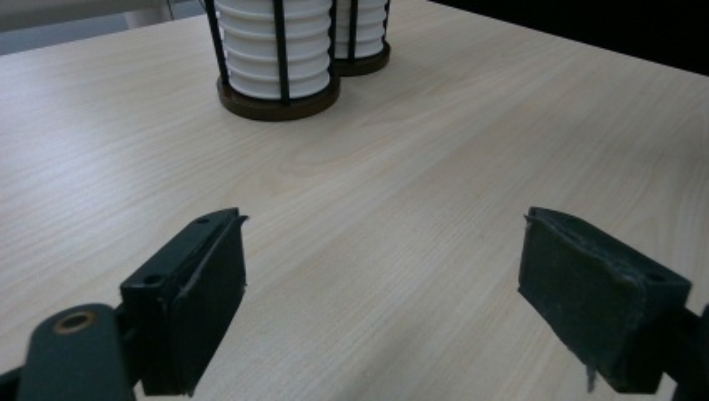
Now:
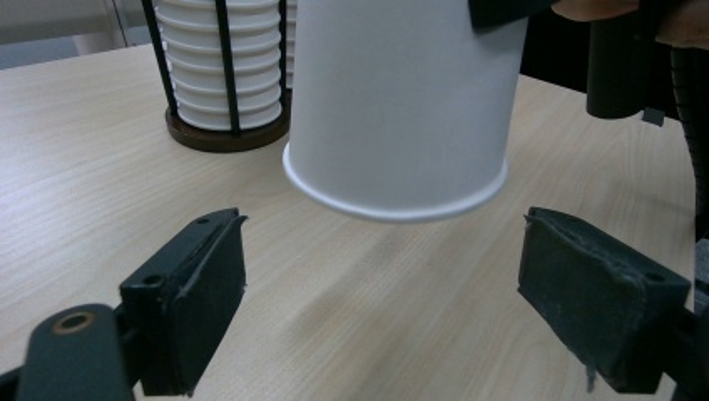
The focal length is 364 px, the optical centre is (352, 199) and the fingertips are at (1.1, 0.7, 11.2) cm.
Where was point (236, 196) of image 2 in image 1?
[286, 164]
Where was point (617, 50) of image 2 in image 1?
out of view
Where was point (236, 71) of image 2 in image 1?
[288, 38]
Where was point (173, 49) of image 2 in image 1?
[226, 16]
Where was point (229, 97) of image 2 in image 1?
[280, 65]
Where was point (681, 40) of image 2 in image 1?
out of view
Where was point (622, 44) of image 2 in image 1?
out of view
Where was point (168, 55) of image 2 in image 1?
[220, 23]
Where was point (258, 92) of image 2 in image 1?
[308, 60]
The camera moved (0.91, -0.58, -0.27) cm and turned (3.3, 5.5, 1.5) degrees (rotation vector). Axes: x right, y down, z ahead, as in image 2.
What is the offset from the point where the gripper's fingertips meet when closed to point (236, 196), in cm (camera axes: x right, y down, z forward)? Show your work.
In image 1: (286, 164)
Lens distortion: small
Corrected for the turn = (286, 164) rotated by (-3.3, -5.5, -1.5) degrees = (249, 187)
Disparity in x = 249 - 236 = 13 px
Pixels from centre = 249 - 352 = -103 px
Depth = (focal length * move right - pixels from centre * move ahead) / disparity = (364 * 0.91 - (-103) * (-0.27)) / 13 = (331.24 - 27.81) / 13 = 303.43 / 13 = 23.3 cm
Right of the camera = (x - centre x) * depth / focal length = (236 - 352) * 23.3 / 364 = -7.4 cm
Down from the camera = (y - centre y) * depth / focal length = (196 - 199) * 23.3 / 364 = -0.2 cm
From the fingertips = (right, down, depth) - fingertips = (-7.4, -0.2, 23.3) - (1.1, 0.7, 11.2) = (-8.5, -0.9, 12.1) cm
If I closed now, would that point be between the fingertips? no
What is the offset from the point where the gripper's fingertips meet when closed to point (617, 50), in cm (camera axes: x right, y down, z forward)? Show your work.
In image 1: out of view, so can't triangulate
Depth ~ 15.8 cm
Right of the camera ~ 11.7 cm
Down from the camera ~ -6.6 cm
From the fingertips = (right, down, depth) - fingertips = (11.7, -6.6, 15.8) - (1.1, 0.7, 11.2) = (10.6, -7.3, 4.6) cm
If I closed now, would that point be between the fingertips? no
